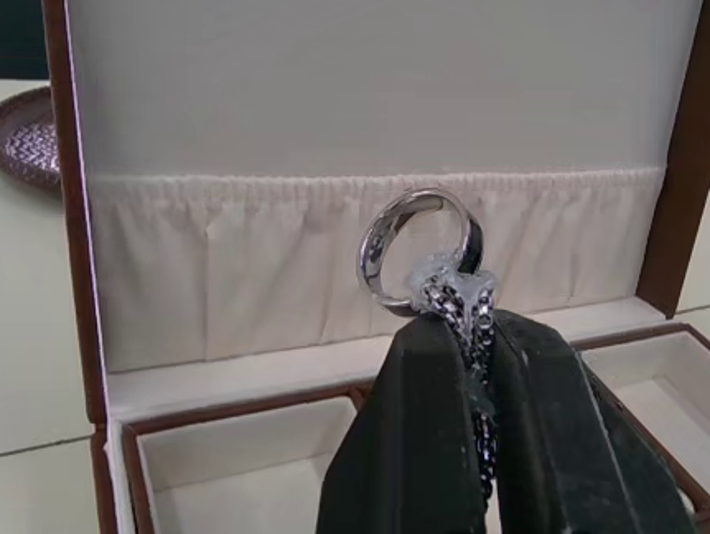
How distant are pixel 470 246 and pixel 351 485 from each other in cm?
5.8

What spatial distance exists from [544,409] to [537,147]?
7.02 inches

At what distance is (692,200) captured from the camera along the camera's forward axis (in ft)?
0.826

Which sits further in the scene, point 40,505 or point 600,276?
point 600,276

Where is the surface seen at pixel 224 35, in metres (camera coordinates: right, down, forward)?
(-0.035, -0.063, 0.179)

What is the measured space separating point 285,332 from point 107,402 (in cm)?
5.6

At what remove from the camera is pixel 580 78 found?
0.227 meters

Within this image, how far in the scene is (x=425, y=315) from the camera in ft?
0.308

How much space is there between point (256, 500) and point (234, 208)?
0.082 meters

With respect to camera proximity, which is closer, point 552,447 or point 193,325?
point 552,447

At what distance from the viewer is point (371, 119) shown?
7.97 inches

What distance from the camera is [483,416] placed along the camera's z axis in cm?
8.0

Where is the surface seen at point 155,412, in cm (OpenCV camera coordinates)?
(-5.5, 4.0, 18.4)

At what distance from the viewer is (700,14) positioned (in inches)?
9.27

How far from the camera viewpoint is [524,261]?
0.798ft

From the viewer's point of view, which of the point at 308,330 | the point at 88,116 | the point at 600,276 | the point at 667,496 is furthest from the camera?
the point at 600,276

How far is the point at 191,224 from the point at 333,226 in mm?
43

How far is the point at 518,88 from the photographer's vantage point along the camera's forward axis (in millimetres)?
218

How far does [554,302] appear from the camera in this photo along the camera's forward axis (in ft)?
0.845

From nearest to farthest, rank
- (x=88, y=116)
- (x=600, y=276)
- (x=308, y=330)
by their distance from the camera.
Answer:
(x=88, y=116)
(x=308, y=330)
(x=600, y=276)

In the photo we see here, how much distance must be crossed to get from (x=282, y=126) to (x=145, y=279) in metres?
0.059

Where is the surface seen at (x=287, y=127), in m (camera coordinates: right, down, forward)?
(-0.020, -0.041, 0.194)

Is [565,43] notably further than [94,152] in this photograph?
Yes
